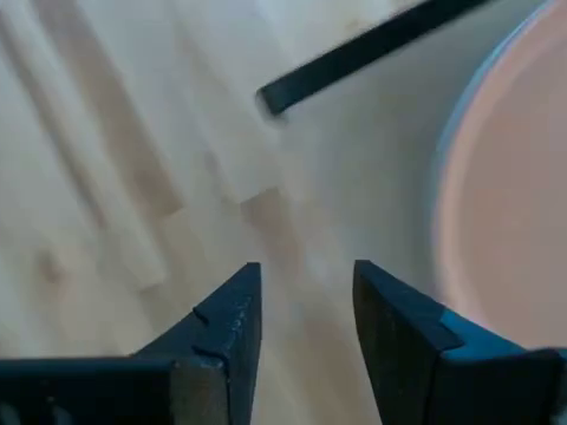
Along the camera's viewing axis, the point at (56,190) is 13.6in out.
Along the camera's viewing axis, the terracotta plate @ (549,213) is 6.3in out.
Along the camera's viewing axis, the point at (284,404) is 13.7in out.
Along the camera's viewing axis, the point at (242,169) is 12.8in out.
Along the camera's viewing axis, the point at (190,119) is 12.7in out.
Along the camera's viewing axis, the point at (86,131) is 13.2in out.
